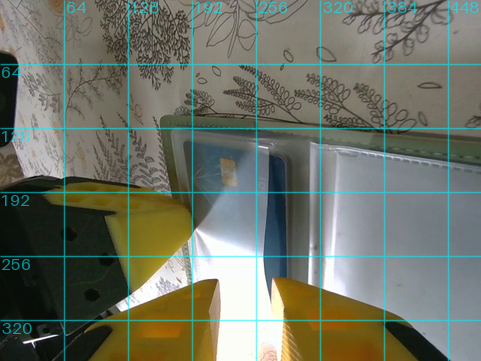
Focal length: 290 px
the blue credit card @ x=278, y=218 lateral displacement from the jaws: 1.2 centimeters right
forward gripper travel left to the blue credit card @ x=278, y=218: 2.1 centimeters
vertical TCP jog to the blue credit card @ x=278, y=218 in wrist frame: 1.4 centimeters up
